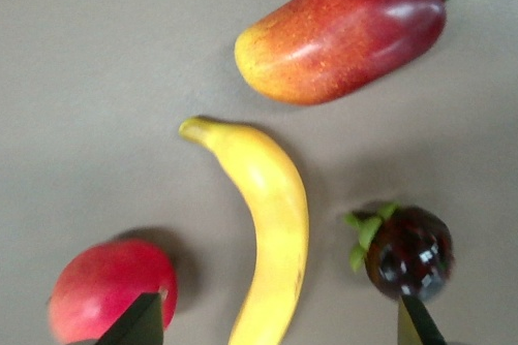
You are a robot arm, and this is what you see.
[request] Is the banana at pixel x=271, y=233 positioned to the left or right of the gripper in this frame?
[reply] From what I can see, left.
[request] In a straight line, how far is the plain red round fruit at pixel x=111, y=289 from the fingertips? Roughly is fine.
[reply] 13 centimeters from the fingertips.
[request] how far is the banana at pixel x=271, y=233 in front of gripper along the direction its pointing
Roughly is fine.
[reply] Approx. 9 centimeters.
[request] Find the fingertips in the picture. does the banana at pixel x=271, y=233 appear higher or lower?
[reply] The banana at pixel x=271, y=233 is higher in the picture.
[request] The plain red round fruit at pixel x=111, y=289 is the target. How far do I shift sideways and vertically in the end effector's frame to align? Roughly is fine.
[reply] Move 11 centimeters left and 2 centimeters down.
